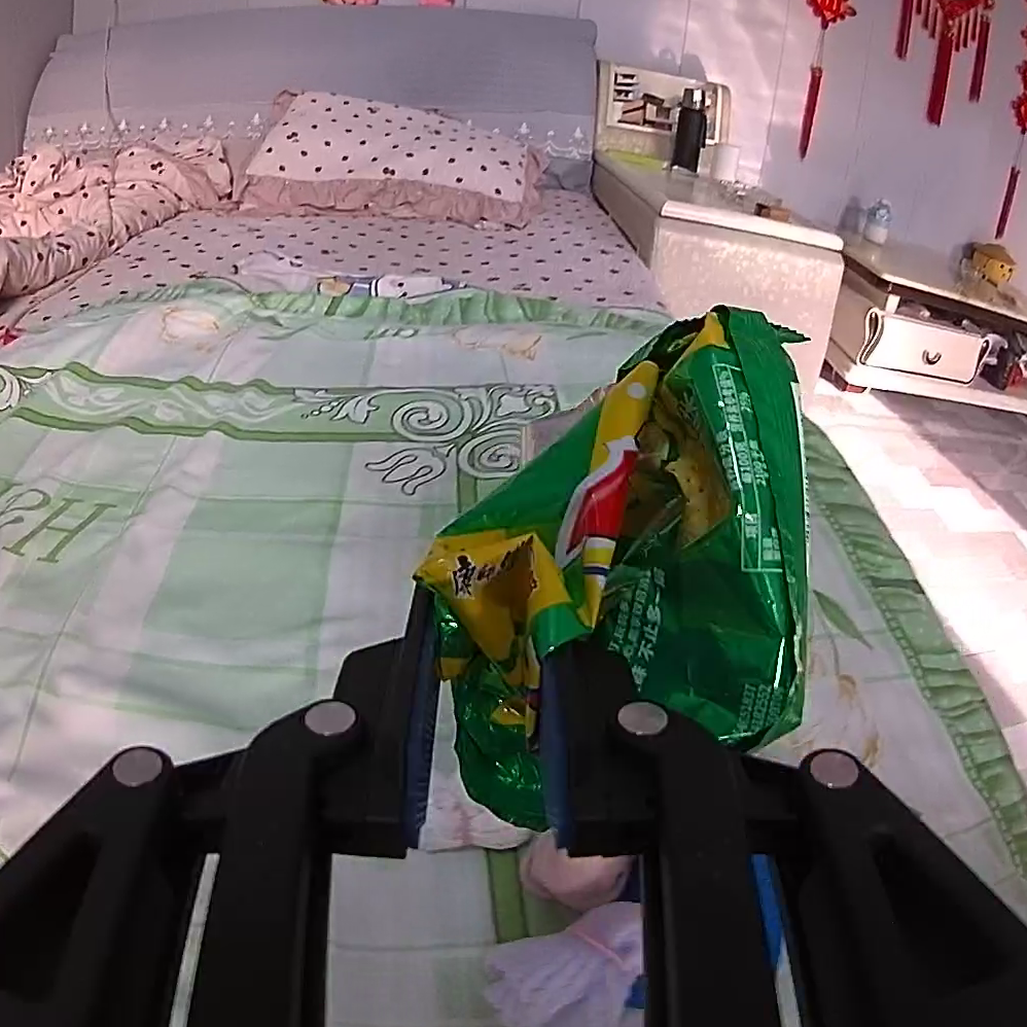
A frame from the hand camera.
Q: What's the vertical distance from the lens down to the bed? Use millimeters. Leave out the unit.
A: 327
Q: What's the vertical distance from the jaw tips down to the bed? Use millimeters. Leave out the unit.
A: 227
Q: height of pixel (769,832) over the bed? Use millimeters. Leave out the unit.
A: 256
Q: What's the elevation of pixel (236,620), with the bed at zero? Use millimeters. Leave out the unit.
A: 0
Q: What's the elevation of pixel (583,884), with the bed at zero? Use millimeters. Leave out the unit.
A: 35
